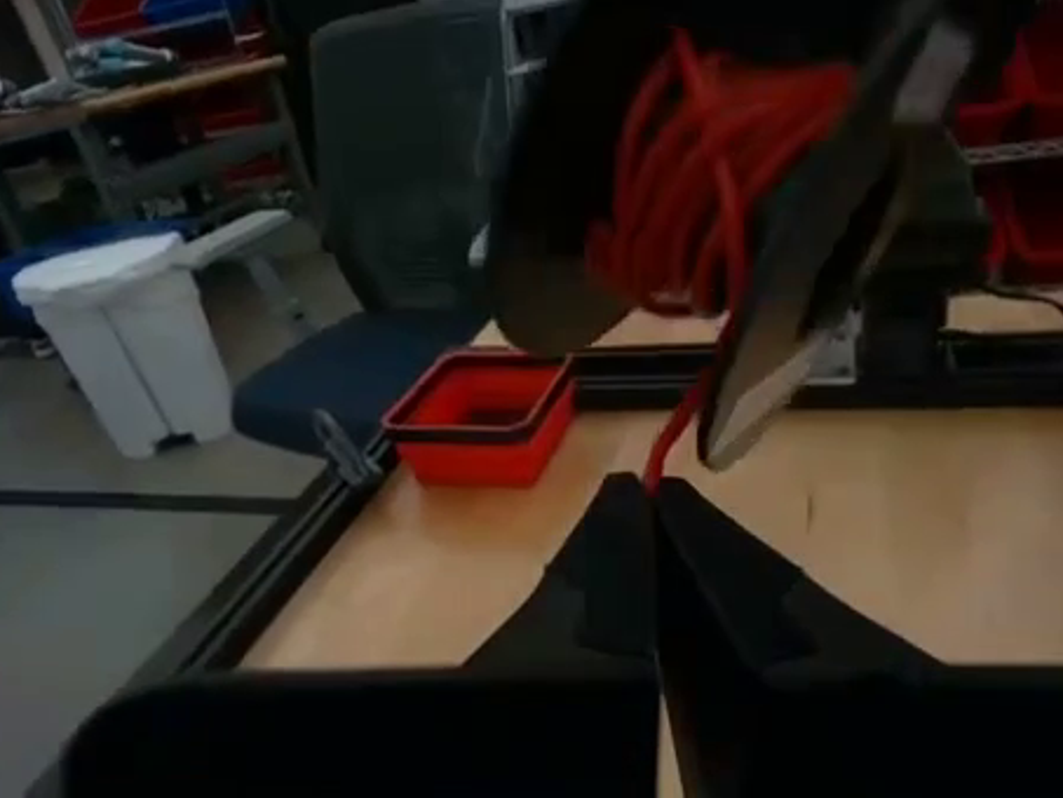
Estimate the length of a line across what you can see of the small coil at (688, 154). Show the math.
Real size ≈ 2.0 cm
Endpoints: (624, 118), (761, 195)
Size in pixels = sqrt((761 - 624)^2 + (195 - 118)^2) = 157 px
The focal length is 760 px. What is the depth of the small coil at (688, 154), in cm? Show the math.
Depth = focal length * real size / size in pixels = 760 * 2.0 / 157 = 9.7 cm
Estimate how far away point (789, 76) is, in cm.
9.3
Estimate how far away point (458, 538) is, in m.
0.48
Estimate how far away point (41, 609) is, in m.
1.77
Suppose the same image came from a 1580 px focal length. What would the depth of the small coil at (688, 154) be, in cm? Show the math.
Depth = focal length * real size / size in pixels = 1580 * 2.0 / 157 = 20.1 cm
